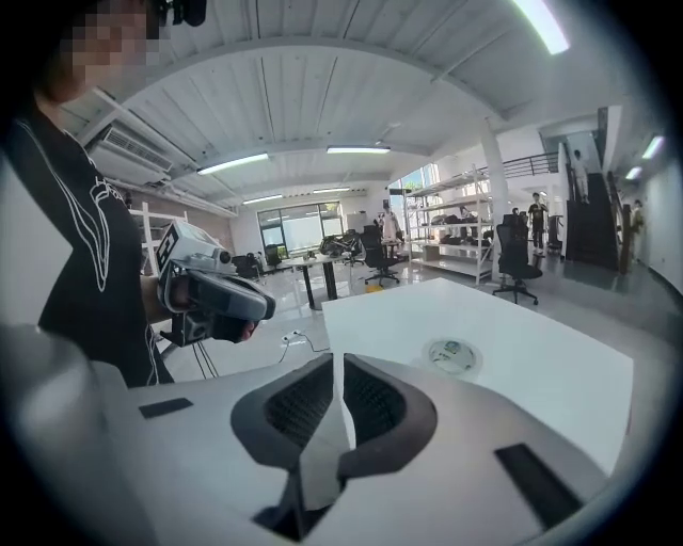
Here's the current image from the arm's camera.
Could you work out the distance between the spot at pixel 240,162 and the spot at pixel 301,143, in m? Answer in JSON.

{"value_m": 1.09}

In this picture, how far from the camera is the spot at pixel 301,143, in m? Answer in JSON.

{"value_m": 2.33}

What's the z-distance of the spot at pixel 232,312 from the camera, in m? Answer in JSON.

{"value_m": 0.16}

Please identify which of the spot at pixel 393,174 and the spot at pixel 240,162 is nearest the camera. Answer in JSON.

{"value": "spot at pixel 240,162"}

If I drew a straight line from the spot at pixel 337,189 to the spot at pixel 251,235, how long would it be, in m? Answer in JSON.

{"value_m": 3.02}

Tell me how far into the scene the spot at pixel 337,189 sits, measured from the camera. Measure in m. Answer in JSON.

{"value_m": 4.46}

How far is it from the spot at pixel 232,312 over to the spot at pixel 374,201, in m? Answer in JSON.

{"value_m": 5.33}

